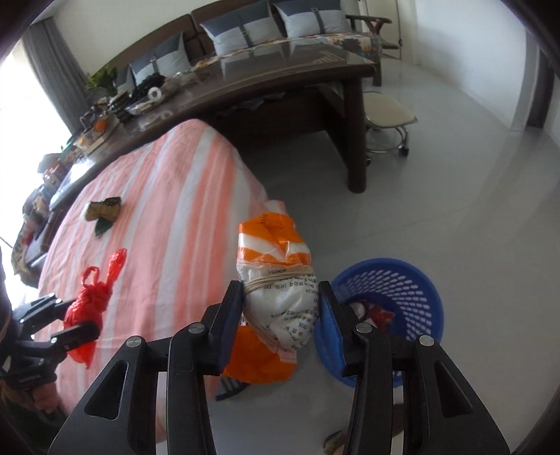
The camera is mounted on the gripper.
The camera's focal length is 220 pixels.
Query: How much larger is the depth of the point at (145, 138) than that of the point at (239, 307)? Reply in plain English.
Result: The camera's distance to the point at (145, 138) is greater than its distance to the point at (239, 307) by 360 mm.
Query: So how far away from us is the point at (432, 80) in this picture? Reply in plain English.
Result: The photo places the point at (432, 80) at a depth of 1291 mm.
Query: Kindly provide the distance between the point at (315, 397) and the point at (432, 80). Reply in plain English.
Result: The actual distance between the point at (315, 397) and the point at (432, 80) is close to 2533 mm.
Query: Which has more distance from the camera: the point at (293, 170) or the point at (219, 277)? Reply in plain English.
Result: Between the point at (219, 277) and the point at (293, 170), the one lying at greater depth is the point at (293, 170).
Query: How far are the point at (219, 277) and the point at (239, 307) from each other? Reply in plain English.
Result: Between the point at (219, 277) and the point at (239, 307), the distance is 101 mm.
